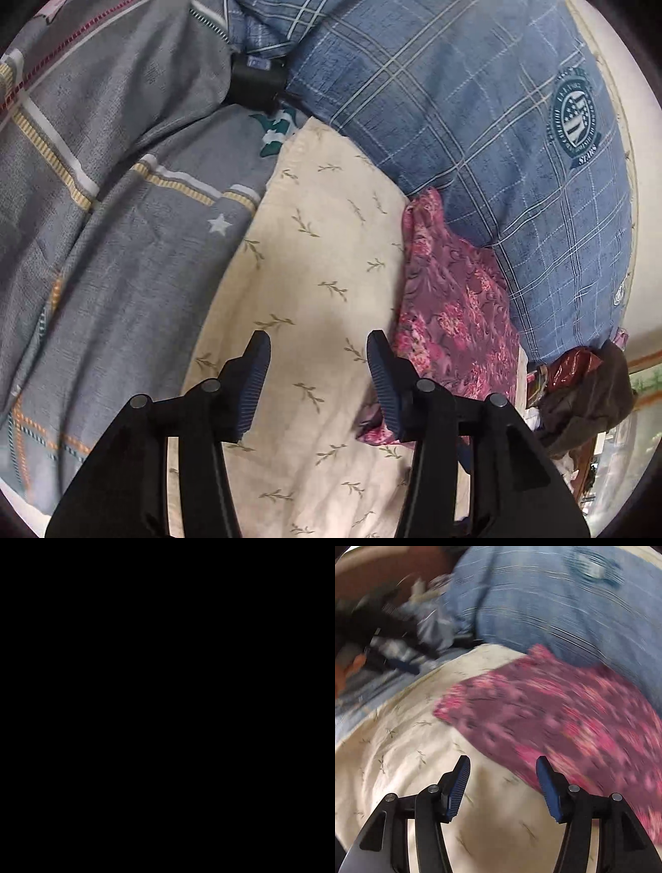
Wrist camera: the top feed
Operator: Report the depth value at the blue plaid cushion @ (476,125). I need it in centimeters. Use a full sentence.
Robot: Looking through the camera, the blue plaid cushion @ (476,125) is about 22.7 centimeters away.
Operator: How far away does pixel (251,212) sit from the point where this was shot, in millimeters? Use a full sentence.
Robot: Seen from the camera, pixel (251,212) lies at a depth of 179 millimeters.
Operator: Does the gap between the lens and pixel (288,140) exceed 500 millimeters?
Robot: No.
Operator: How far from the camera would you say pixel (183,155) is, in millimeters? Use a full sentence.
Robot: The camera sees pixel (183,155) at a depth of 156 millimeters.
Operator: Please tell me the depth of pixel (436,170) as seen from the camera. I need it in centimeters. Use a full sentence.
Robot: From where the picture was taken, pixel (436,170) is about 28.2 centimeters away.
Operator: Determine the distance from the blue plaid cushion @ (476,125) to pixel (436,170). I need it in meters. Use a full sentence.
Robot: The blue plaid cushion @ (476,125) and pixel (436,170) are 0.084 meters apart.
